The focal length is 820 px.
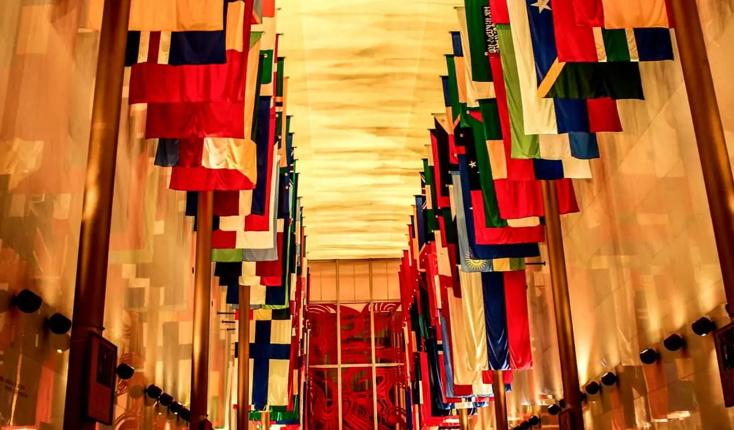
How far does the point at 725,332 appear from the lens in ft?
26.7

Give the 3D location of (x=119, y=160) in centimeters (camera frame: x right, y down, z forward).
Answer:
(-422, -94, 1401)

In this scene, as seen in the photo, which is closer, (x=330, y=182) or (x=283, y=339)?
(x=283, y=339)

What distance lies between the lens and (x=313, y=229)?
4001cm

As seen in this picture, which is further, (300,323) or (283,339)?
(300,323)

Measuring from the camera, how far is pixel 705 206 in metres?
12.3

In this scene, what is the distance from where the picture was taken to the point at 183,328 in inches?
745

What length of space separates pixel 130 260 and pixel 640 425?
9725 mm

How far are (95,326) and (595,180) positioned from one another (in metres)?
12.3

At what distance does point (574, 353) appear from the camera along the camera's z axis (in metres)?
15.2

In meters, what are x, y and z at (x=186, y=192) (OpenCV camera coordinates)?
(-4.16, -0.52, 18.96)

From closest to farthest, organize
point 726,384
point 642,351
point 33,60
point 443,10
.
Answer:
point 726,384
point 33,60
point 642,351
point 443,10

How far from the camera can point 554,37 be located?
11.9 meters

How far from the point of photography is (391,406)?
45.0m

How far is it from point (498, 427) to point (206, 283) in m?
11.1

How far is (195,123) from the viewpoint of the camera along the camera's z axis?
39.7 feet

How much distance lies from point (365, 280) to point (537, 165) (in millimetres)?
32313

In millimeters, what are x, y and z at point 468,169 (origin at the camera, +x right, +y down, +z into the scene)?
(2229, -994, 18028)

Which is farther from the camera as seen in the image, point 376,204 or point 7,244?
point 376,204

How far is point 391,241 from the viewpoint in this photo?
42.6 metres

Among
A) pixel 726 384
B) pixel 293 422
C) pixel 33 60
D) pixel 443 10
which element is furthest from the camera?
pixel 293 422

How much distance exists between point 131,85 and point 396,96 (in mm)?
16160

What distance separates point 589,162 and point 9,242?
10.8 metres
